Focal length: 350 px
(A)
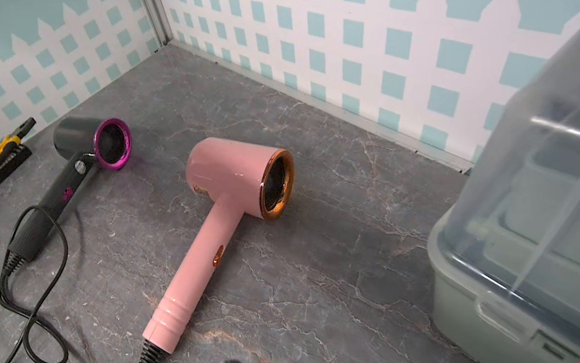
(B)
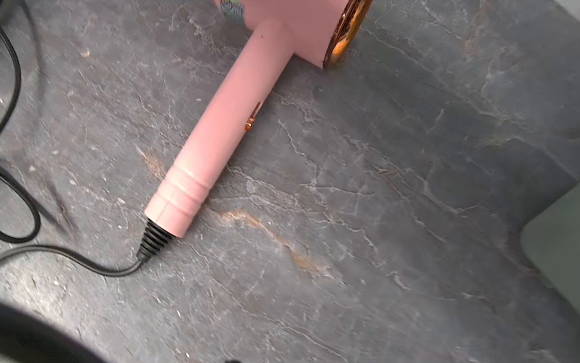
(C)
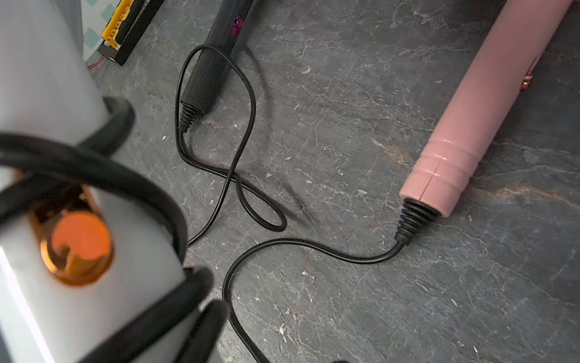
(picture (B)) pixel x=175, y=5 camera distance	0.316 m
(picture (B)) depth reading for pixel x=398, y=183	0.286 m
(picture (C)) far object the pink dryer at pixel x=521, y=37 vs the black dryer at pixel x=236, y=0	the black dryer
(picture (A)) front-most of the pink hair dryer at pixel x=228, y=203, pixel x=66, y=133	the pink hair dryer at pixel x=228, y=203
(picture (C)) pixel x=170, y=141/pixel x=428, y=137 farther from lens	pixel x=170, y=141
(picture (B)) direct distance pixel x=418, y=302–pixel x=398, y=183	0.080 m
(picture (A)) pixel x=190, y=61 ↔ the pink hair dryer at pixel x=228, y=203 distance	0.425 m
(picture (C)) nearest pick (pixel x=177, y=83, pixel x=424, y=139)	pixel x=424, y=139
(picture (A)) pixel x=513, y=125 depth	0.179 m
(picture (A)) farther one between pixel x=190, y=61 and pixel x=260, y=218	pixel x=190, y=61
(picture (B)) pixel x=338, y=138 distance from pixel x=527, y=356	0.180 m
